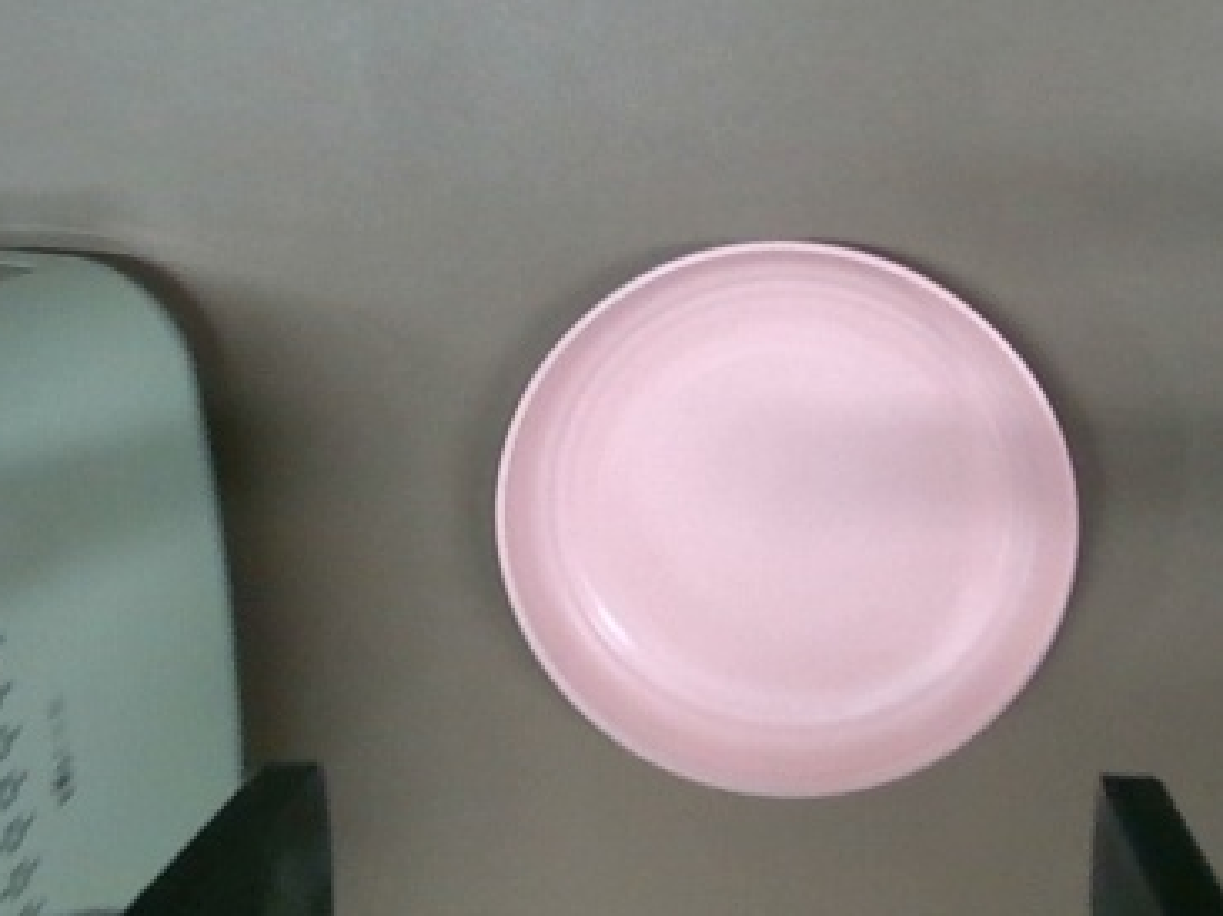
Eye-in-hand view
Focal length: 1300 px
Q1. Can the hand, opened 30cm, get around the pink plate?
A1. Yes.

